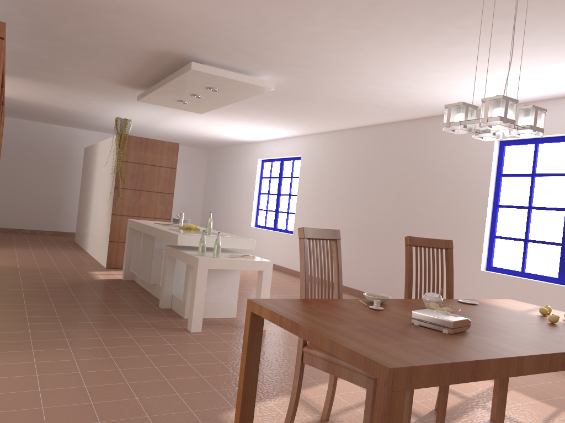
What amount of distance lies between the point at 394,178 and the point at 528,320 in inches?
174

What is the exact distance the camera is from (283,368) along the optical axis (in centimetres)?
353

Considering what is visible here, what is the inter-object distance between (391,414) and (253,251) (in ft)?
28.7

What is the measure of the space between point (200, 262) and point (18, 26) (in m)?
2.63

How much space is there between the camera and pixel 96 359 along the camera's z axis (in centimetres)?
330

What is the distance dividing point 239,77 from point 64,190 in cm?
788

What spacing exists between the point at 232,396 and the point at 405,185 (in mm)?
4259

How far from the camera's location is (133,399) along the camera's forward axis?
8.91 ft

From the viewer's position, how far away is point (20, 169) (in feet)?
35.2

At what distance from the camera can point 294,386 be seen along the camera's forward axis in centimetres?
242

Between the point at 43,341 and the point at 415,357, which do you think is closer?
the point at 415,357

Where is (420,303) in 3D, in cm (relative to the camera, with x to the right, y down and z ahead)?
(70, 47, 249)

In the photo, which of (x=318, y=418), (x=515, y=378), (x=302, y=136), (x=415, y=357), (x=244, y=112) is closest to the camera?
(x=415, y=357)

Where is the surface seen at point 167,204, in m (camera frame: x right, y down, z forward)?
(-1.79, -0.12, 7.61)

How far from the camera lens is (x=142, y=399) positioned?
8.95 ft

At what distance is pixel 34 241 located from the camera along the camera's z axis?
959cm

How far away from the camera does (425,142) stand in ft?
20.3

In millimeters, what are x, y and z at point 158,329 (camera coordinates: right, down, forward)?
(-1067, 1015, 4215)

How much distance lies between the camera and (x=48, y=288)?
5.36 metres

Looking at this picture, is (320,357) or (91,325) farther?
(91,325)

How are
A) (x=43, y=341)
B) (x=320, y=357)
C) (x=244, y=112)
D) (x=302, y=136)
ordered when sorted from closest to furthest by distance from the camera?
1. (x=320, y=357)
2. (x=43, y=341)
3. (x=244, y=112)
4. (x=302, y=136)

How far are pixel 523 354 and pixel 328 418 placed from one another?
1364mm

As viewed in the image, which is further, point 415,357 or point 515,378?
point 515,378
